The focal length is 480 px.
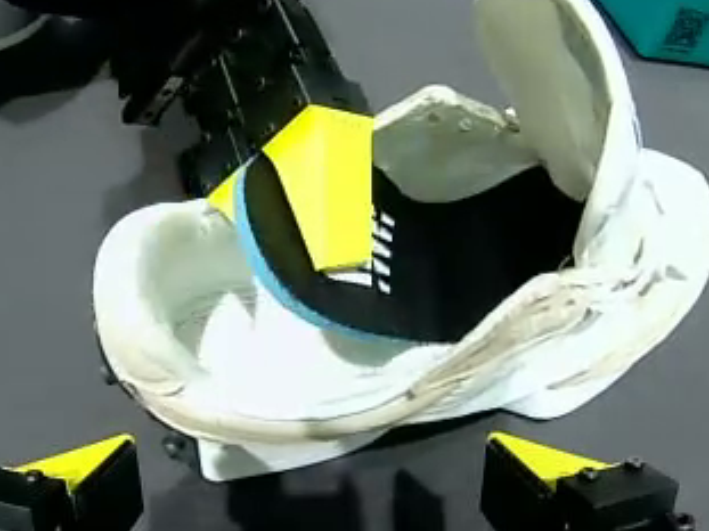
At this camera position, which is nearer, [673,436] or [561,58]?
[561,58]

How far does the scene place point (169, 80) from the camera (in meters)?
0.152

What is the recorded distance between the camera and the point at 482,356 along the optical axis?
0.407 feet

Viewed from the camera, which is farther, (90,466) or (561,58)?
(561,58)

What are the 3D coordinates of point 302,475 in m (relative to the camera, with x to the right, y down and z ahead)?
(-0.021, 0.090, 0.194)

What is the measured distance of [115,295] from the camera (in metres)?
0.104

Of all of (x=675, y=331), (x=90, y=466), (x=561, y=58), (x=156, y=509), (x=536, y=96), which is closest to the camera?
(x=90, y=466)

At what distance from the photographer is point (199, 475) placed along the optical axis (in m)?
0.191

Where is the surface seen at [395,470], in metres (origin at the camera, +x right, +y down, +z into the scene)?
(0.019, 0.088, 0.196)

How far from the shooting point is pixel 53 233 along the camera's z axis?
24.1 cm

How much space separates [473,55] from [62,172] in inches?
11.15

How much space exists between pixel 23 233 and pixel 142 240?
194 mm

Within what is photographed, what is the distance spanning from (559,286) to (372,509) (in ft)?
0.428

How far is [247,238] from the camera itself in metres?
0.109

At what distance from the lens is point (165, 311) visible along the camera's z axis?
120 mm

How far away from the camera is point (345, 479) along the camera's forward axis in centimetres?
19.4

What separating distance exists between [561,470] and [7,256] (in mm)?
292

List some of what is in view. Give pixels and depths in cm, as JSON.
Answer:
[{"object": "insole", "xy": [427, 260], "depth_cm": 15.2}]
